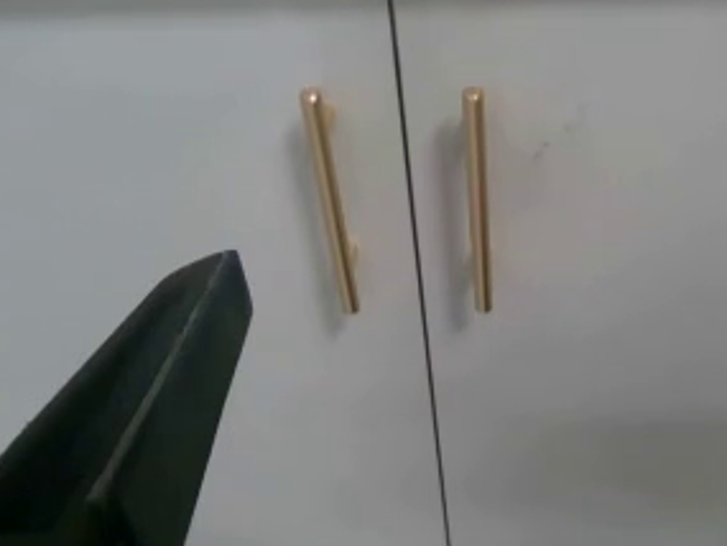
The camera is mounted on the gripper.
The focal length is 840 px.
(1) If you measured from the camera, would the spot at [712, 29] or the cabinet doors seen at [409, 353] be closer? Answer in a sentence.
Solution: Out of the spot at [712, 29] and the cabinet doors seen at [409, 353], closest to the camera is the spot at [712, 29].
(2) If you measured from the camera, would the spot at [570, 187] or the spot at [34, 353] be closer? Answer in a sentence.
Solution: Out of the spot at [570, 187] and the spot at [34, 353], closest to the camera is the spot at [570, 187].
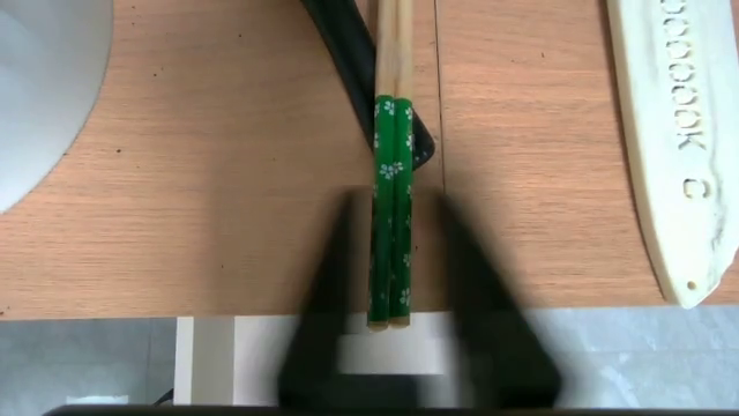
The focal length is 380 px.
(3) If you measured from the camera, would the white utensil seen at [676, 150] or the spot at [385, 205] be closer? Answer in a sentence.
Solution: Out of the white utensil seen at [676, 150] and the spot at [385, 205], closest to the camera is the spot at [385, 205].
